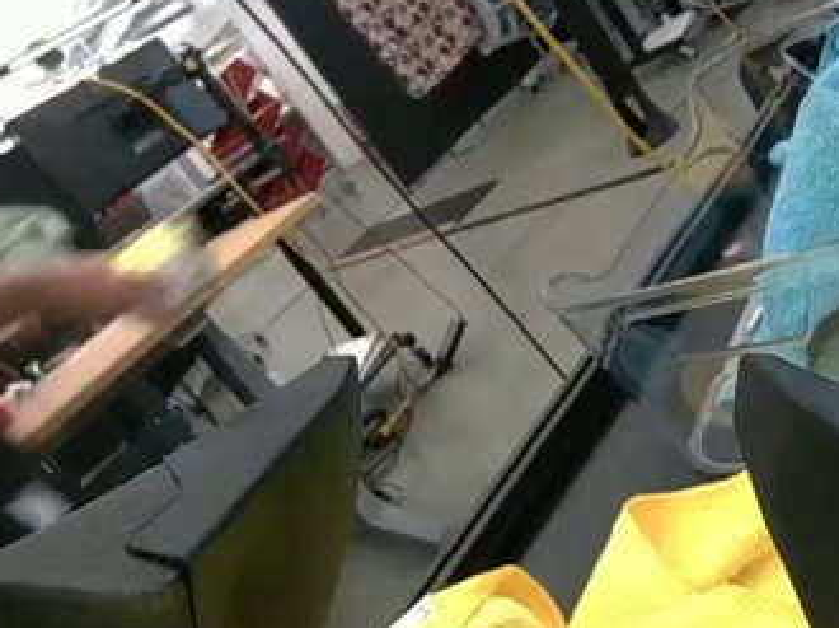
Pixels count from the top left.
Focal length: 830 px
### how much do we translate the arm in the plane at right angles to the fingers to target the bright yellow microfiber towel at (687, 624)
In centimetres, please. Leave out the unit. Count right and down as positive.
4.9, 14.1

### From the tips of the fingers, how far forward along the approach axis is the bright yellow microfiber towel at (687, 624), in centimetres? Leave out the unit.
10.3

